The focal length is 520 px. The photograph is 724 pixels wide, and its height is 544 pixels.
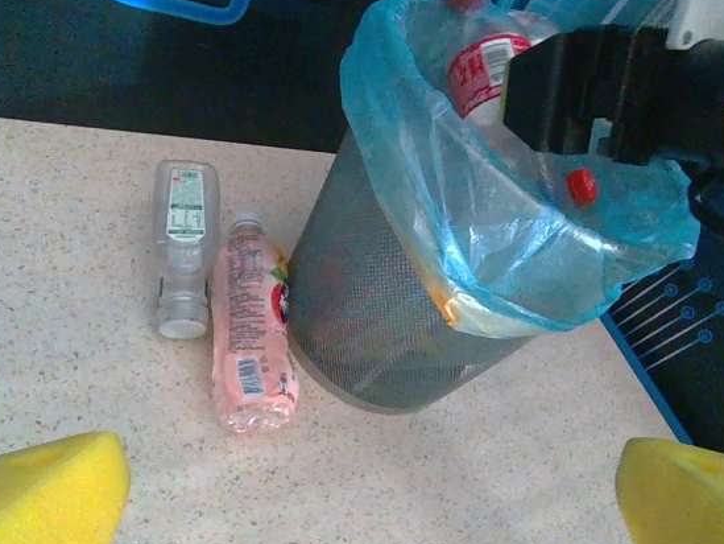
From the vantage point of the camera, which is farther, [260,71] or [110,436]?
[260,71]

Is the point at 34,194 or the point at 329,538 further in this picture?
the point at 34,194

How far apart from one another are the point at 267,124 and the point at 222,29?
0.133 meters

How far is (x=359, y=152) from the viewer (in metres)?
0.358

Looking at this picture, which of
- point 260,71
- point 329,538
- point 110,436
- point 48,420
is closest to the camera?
point 110,436

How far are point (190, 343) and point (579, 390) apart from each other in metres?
0.467

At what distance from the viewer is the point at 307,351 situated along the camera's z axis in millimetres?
471

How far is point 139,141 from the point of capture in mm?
558

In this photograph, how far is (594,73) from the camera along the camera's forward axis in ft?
0.820

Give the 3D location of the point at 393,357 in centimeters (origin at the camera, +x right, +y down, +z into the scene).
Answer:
(2.5, 6.8, 41.0)

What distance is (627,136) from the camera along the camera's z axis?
252 millimetres

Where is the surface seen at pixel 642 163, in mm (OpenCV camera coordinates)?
(145, -56, 263)

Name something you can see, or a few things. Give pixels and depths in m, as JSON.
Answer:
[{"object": "white label", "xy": [185, 233], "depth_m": 0.442}, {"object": "bin", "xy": [376, 316], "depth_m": 0.390}]

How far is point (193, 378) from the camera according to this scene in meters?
0.427

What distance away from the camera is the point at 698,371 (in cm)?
67.8

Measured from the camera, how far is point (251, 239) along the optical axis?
18.21 inches

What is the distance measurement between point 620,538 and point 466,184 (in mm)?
455

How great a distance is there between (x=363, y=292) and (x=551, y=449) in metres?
0.318
